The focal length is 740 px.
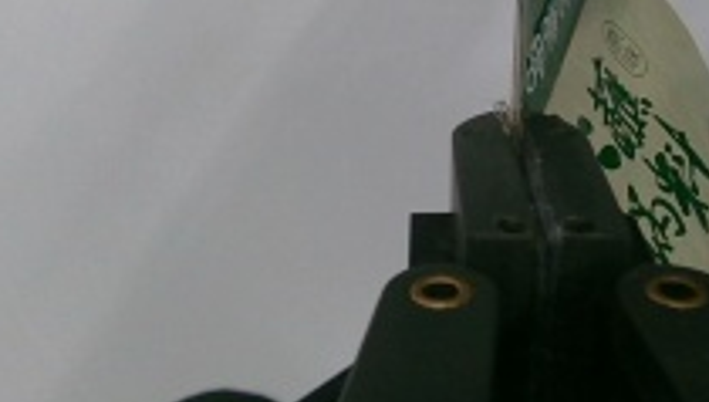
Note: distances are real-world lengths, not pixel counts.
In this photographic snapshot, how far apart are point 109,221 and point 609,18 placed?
0.191 metres

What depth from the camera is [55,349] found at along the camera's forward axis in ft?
0.847

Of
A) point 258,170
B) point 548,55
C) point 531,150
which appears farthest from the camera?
point 258,170

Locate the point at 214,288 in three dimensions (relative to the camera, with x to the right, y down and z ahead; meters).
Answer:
(-0.046, 0.029, 0.257)

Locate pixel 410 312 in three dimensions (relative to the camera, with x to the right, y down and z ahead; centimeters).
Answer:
(0.6, 1.1, 7.2)

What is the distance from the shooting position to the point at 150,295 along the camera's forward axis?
0.852 feet

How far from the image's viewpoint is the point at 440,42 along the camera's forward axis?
0.277 metres

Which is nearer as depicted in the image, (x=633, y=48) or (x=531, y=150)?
(x=531, y=150)

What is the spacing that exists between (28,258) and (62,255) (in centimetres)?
1.2

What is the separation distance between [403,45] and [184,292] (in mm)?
119

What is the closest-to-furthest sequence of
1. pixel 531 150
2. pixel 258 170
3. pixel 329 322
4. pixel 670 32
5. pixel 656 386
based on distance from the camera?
1. pixel 656 386
2. pixel 531 150
3. pixel 670 32
4. pixel 329 322
5. pixel 258 170

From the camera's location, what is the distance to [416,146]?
0.262m

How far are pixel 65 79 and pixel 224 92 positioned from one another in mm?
66

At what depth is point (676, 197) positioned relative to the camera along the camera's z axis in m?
0.158

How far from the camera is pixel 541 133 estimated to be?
4.59 inches

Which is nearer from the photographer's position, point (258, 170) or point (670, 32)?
point (670, 32)

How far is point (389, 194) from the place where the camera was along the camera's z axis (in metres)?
0.258

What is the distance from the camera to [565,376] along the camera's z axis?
8.3 cm

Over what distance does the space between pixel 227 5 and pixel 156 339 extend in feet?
0.438

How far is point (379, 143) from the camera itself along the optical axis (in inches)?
10.44

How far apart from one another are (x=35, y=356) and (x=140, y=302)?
0.121 feet

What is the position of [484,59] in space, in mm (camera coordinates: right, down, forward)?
(49, -54, 271)

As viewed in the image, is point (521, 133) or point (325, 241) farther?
point (325, 241)
